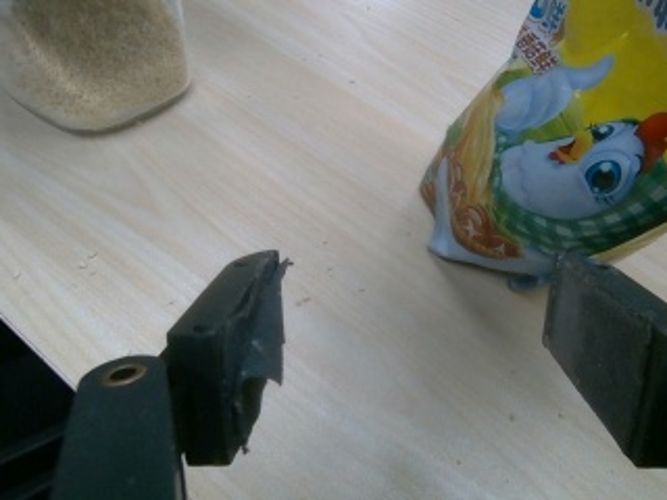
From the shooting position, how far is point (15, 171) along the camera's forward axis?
195mm

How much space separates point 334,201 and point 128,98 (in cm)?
10.3

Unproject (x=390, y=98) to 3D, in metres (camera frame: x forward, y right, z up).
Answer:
(0.256, 0.033, 0.086)

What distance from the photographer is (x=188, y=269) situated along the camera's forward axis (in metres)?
0.175

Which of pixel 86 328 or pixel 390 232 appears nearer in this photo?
pixel 86 328

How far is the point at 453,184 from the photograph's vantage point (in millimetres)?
175

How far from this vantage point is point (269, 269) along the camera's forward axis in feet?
0.311

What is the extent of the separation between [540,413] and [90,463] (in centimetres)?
14.9

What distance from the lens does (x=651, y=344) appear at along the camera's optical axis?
0.066 meters

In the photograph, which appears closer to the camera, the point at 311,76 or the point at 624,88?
the point at 624,88

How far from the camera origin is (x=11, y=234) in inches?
6.96

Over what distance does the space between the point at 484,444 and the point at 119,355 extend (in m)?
0.124

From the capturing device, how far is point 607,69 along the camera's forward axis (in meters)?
0.126

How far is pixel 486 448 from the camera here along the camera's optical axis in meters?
0.147

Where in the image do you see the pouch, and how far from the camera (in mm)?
[638, 115], 113 mm

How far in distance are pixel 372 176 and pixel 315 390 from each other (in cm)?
10.7

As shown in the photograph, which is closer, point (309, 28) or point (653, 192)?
point (653, 192)

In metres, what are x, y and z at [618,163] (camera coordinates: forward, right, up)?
(0.113, 0.075, 0.023)
